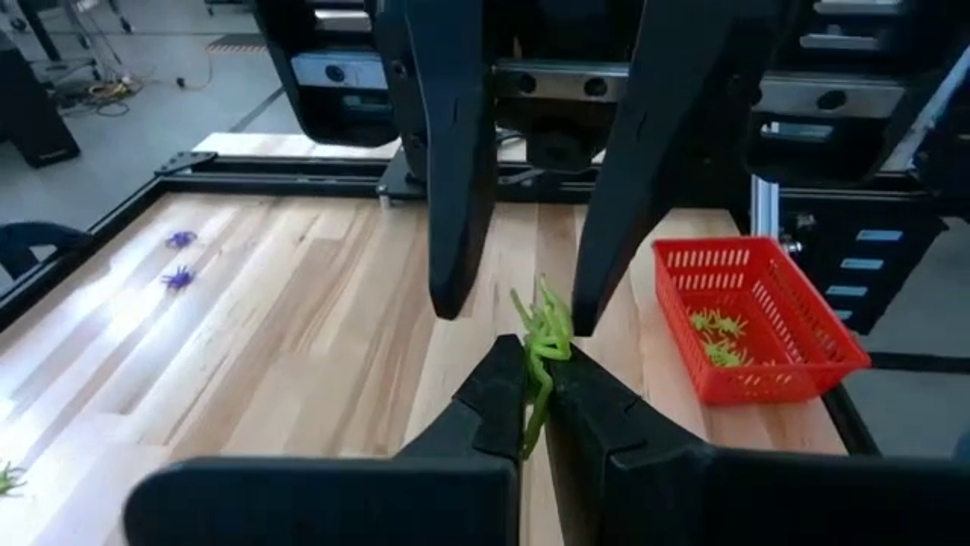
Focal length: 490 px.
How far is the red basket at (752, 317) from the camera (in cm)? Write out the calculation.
Physical size ≈ 15.6 cm
Edge pixels: (724, 237), (793, 401)
Size in pixels = √((793 − 724)² + (401 − 237)²) = 178 px
Depth = focal length × physical size ÷ size in pixels = 490 × 15.6 ÷ 178 = 42.9 cm
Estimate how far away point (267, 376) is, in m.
0.41
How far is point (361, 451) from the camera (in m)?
0.36
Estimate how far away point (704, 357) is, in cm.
34.7
